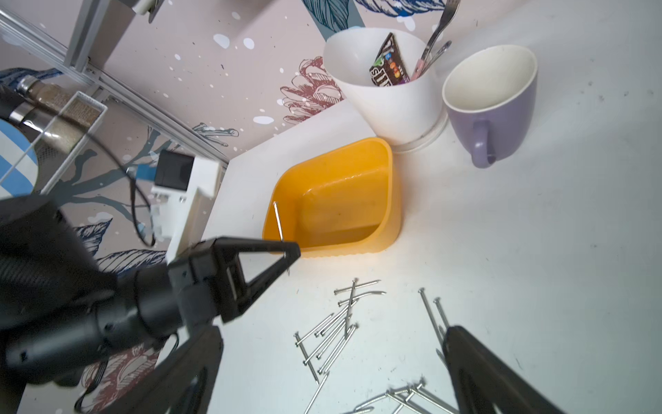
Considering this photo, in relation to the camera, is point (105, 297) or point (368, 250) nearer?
point (105, 297)

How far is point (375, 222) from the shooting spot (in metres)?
0.364

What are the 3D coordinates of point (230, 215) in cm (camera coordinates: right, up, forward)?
(-28.4, -2.7, 65.3)

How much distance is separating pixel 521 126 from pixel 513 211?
0.286ft

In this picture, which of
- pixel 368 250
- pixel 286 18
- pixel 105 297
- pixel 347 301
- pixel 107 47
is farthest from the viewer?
pixel 107 47

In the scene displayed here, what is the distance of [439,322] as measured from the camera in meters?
0.263

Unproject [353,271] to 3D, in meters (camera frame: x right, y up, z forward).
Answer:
(0.033, -0.094, 0.353)

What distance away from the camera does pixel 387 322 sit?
294 mm

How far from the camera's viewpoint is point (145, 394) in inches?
2.41

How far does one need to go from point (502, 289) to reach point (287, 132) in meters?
0.579

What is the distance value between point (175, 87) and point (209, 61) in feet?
0.493

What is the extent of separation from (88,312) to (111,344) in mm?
27

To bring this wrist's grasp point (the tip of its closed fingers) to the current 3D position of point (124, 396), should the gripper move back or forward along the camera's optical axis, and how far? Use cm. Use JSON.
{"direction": "back", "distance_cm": 3.5}

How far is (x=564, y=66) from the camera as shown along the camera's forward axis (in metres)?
0.300

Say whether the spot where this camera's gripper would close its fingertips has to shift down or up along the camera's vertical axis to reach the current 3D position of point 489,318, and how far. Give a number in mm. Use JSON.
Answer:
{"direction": "down", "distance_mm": 59}

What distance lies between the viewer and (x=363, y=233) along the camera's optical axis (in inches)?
14.52

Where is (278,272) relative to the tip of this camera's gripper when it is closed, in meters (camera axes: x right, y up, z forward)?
(-0.052, -0.010, 0.129)

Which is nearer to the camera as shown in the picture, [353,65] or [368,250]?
[368,250]

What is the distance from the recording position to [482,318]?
0.796ft

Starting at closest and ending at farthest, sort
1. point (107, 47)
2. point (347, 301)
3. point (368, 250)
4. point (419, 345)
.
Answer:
point (419, 345), point (368, 250), point (347, 301), point (107, 47)

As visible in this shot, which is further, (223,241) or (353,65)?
(353,65)

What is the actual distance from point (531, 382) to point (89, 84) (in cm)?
95.8

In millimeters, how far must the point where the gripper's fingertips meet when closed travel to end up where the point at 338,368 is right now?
259

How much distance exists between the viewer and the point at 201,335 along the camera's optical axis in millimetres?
84

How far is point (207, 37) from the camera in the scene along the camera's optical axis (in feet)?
1.686

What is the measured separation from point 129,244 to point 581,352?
2.783 ft

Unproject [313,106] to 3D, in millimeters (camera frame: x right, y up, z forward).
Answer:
(-47, 243, 617)
